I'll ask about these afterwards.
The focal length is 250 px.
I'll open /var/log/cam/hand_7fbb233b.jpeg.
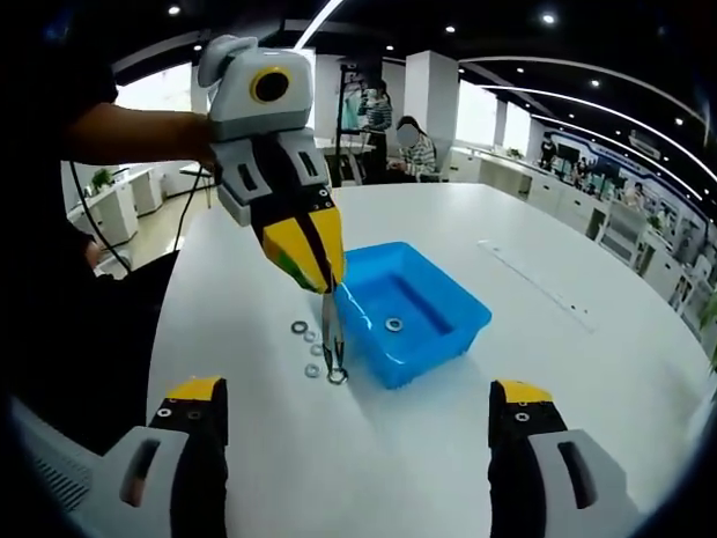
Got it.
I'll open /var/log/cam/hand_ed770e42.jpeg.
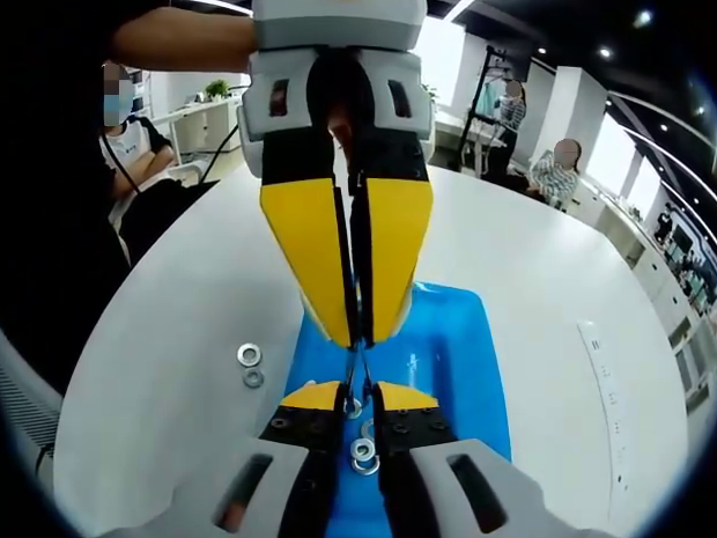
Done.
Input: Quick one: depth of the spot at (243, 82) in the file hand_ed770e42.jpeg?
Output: About 299.3 centimetres from the camera.
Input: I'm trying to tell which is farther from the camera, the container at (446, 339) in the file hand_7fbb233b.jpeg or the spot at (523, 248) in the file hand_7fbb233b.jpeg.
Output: The spot at (523, 248) in the file hand_7fbb233b.jpeg is deeper.
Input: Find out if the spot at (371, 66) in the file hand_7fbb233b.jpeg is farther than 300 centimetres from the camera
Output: No
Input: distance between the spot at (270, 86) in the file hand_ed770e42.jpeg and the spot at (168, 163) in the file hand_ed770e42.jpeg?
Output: Just about 96.5 centimetres.
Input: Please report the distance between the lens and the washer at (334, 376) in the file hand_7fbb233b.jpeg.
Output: 21.3 centimetres from the camera.
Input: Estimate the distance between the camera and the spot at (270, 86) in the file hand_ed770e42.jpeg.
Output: That's 7.2 centimetres.
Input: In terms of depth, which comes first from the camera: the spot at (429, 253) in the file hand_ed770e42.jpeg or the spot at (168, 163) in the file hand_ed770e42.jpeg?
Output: Closer: the spot at (429, 253) in the file hand_ed770e42.jpeg
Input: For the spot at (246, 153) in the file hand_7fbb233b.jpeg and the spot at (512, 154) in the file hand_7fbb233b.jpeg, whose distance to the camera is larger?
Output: The farther one is the spot at (512, 154) in the file hand_7fbb233b.jpeg.
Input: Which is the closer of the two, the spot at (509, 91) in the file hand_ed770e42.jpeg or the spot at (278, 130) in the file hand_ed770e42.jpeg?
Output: The nearer one is the spot at (278, 130) in the file hand_ed770e42.jpeg.
